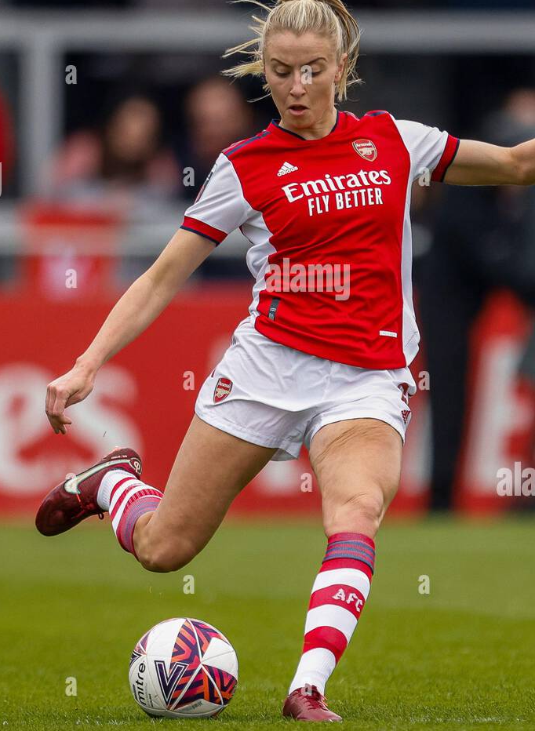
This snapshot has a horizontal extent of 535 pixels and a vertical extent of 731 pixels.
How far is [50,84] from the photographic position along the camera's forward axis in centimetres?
1619

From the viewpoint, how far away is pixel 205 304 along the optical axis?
46.7 ft

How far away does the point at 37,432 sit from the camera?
13797 millimetres

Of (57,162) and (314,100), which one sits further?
(57,162)

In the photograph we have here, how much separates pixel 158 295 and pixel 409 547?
19.3 feet

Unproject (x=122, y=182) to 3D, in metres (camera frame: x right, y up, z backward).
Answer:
(-1.07, 1.35, -15.12)

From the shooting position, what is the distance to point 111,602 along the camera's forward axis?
10087mm

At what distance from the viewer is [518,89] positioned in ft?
54.7

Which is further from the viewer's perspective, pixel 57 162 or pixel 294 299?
pixel 57 162

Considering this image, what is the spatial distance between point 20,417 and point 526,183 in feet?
24.7

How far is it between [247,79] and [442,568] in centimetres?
655

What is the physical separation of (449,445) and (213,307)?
6.21 feet

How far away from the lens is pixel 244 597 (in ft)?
33.4

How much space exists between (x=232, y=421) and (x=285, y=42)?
1.23 m

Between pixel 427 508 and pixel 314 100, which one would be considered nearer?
pixel 314 100

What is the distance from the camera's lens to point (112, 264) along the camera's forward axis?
49.5 feet

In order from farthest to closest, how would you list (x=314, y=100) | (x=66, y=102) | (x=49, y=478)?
1. (x=66, y=102)
2. (x=49, y=478)
3. (x=314, y=100)

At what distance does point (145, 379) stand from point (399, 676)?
679 centimetres

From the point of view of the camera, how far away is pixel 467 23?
654 inches

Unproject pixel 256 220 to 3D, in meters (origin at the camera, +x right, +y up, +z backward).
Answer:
(-0.04, 0.47, -6.66)

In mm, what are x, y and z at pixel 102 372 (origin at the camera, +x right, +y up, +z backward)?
(-1123, -50, -13952)

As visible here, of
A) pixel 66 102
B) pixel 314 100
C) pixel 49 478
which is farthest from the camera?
pixel 66 102

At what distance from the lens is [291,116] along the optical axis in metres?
6.53
